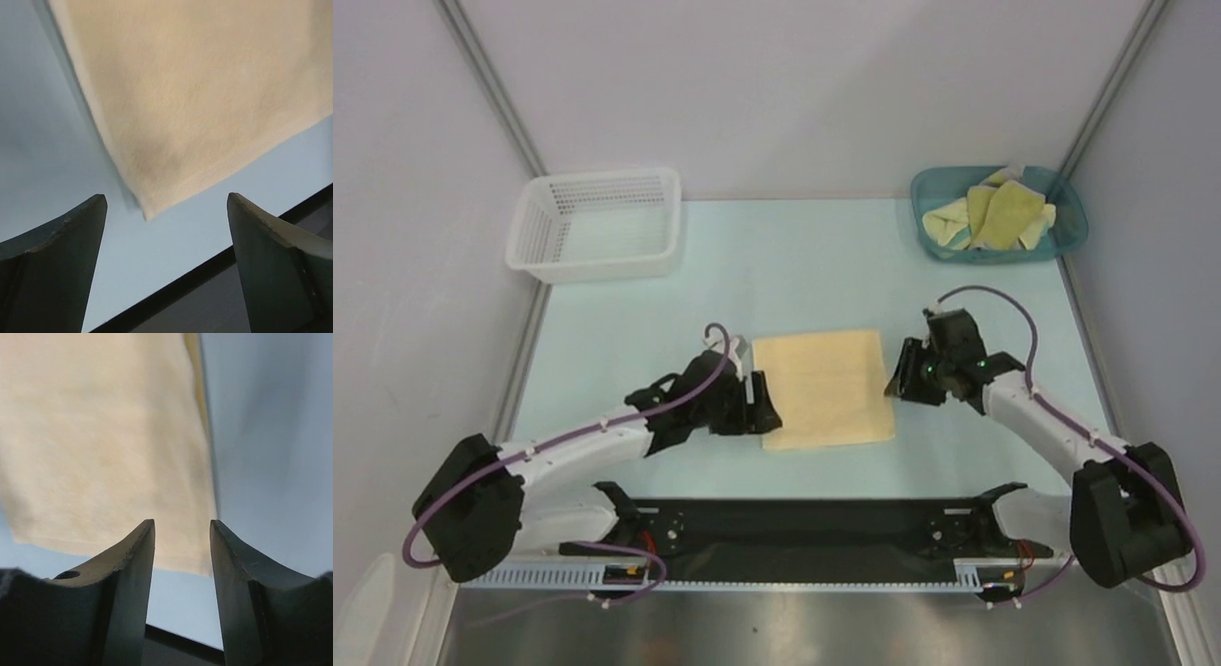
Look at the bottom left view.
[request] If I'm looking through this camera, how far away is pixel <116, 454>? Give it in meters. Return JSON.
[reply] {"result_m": 0.231}
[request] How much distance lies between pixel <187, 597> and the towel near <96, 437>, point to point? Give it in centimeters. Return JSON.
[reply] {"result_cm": 17.4}
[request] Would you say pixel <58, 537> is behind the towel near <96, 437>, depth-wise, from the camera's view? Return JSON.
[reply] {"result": true}
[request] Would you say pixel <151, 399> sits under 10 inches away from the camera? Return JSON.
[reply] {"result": true}
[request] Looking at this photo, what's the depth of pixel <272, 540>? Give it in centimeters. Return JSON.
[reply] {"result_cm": 19.9}
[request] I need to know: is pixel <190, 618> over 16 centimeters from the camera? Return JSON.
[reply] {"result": true}
